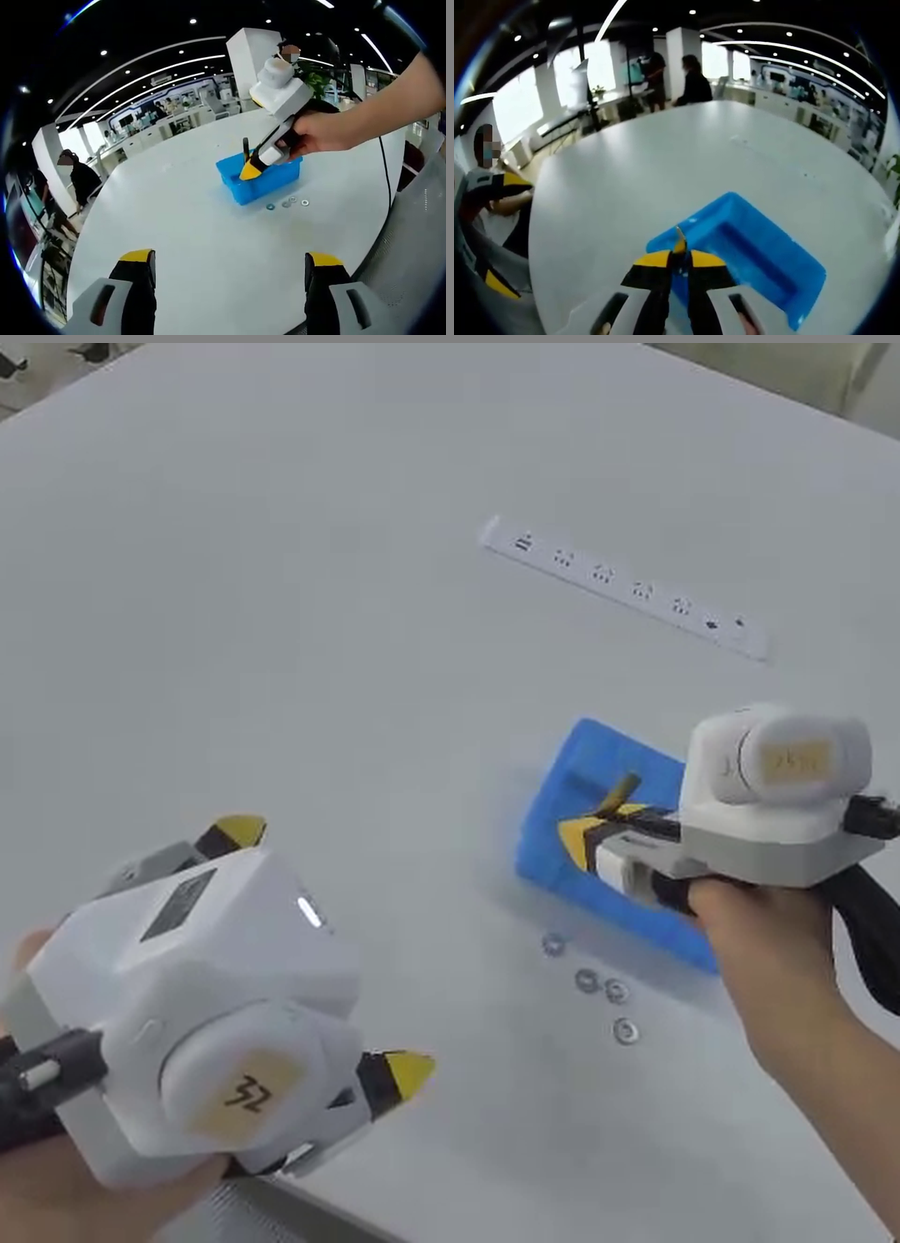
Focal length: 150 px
How far off is the surface at (634, 138) from whoever took this picture? Answer: 45.8 cm.
How far off is the surface at (776, 196) from whoever took this picture? Answer: 24.1 cm.
How far off is the surface at (748, 93) from whoever took this picture? Answer: 235.3 cm.
How far off is the surface at (719, 178) from whoever took this picture? Answer: 28.9 cm.
How far off is the surface at (729, 65) from whoever took this picture? Answer: 338.8 cm.
How far off is the surface at (605, 131) from whoever took this picture? Answer: 55.8 cm.
Distance of the surface at (690, 160) from the lens? Answer: The depth is 34.4 cm.
